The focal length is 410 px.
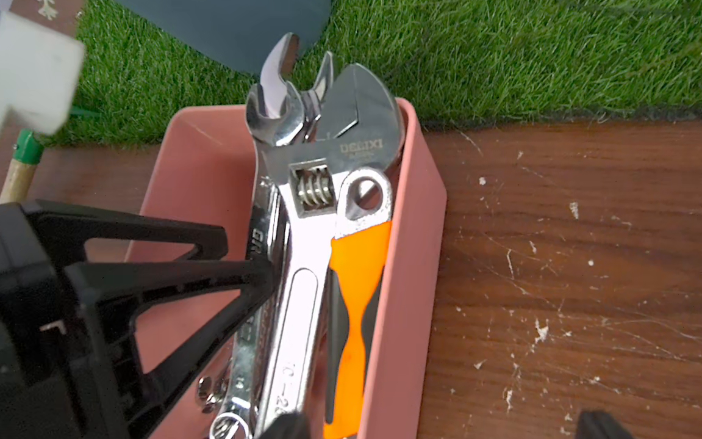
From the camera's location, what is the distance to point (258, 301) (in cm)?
21.3

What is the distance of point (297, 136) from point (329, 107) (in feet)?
0.07

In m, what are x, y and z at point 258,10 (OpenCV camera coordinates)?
(-0.060, -0.133, 0.286)

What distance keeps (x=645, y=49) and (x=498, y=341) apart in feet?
0.60

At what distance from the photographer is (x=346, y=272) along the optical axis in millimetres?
194

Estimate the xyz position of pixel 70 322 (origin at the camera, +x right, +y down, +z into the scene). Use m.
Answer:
(-0.091, 0.031, 0.154)

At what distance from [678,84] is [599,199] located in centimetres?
7.5

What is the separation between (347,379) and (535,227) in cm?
13.2

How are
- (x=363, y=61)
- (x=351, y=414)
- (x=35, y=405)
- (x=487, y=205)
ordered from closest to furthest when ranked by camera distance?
(x=35, y=405) → (x=351, y=414) → (x=487, y=205) → (x=363, y=61)

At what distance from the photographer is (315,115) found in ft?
0.70

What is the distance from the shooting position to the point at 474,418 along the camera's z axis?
0.720 ft

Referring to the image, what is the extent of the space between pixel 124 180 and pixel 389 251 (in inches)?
12.76

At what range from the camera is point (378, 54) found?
303mm

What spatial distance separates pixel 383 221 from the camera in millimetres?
187

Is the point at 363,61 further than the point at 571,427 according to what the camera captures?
Yes

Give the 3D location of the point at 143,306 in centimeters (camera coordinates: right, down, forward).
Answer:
(-7.6, 3.0, 17.1)

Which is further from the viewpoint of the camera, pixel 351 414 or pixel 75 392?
pixel 351 414

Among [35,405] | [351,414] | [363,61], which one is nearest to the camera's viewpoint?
[35,405]

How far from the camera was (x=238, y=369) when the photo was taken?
23.0 cm

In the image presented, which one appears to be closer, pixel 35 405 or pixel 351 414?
pixel 35 405

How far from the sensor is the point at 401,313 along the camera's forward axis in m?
0.19

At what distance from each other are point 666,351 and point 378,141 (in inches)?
6.78

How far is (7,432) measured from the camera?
138 mm
